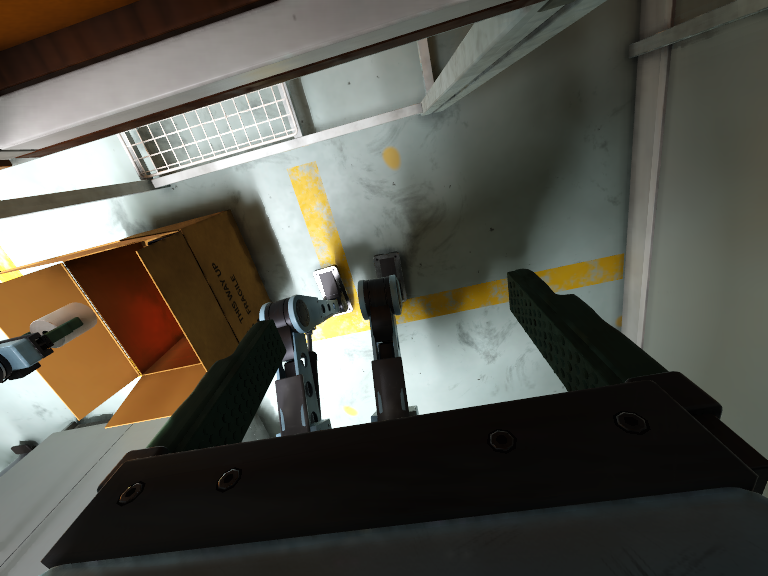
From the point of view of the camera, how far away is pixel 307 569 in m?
0.04

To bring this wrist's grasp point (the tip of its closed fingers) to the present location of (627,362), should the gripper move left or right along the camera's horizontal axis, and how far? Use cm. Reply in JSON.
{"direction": "right", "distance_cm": 5.8}

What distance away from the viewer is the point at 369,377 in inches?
54.03

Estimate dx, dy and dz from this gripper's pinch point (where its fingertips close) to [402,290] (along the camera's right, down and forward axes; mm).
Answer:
(62, -4, 958)

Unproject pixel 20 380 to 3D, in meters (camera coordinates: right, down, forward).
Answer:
(-1.629, 0.414, 1.426)

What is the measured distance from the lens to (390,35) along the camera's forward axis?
17.8 centimetres

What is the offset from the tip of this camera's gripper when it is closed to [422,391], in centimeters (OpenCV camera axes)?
(16.6, 44.2, 124.5)

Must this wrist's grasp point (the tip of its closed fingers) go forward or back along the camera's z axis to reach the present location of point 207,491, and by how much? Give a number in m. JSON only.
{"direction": "back", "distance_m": 0.094}

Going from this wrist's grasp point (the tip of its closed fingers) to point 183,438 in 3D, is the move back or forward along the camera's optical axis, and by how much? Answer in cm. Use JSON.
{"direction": "back", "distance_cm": 6.0}

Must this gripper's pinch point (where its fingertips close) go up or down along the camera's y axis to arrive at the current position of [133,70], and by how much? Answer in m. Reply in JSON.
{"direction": "up", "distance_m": 0.131}

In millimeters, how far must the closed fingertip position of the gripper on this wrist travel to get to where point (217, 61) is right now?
163

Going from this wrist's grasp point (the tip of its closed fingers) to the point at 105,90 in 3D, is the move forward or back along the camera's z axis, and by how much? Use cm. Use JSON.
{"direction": "forward", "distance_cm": 2.5}

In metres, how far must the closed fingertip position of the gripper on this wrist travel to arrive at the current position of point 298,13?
0.16

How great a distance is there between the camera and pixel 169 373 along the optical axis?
1.01 meters

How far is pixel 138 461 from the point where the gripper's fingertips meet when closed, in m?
0.10

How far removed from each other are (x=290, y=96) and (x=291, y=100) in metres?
0.01

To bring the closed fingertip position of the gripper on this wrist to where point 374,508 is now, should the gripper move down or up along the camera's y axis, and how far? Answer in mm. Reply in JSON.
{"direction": "down", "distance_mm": 21}

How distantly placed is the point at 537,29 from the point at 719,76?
0.79 metres

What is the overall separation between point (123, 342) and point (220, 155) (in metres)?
0.66

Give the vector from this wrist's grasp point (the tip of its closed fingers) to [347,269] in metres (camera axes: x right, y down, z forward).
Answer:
(-0.137, -0.080, 1.018)
